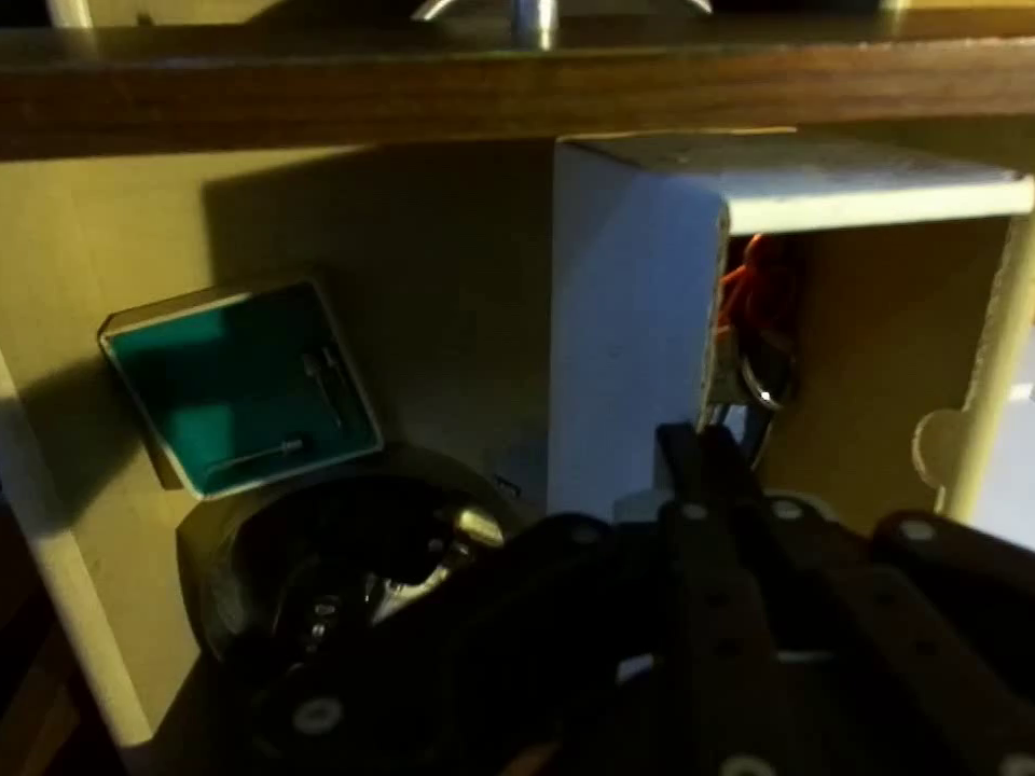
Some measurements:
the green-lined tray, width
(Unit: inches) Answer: A gripper closing on the green-lined tray needs an opening of about 2.9 inches.
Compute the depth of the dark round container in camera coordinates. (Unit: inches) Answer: The camera is separated from the dark round container by 12.4 inches.
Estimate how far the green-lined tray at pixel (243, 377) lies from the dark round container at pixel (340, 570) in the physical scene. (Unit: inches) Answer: The estimated distance from the green-lined tray to the dark round container is 3.5 inches.
